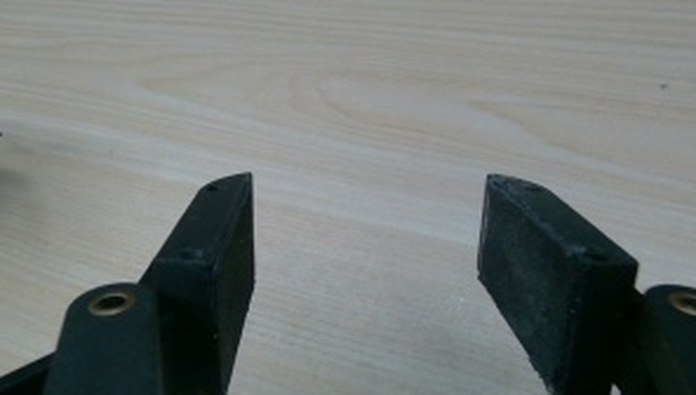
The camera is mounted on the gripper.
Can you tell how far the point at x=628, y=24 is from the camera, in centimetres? ~24 cm
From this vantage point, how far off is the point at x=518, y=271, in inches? ~3 in
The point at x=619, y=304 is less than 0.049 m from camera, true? No
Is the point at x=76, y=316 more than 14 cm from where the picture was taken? No
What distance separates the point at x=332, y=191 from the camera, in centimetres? ~20 cm
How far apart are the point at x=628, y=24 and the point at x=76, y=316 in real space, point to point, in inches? ~10 in
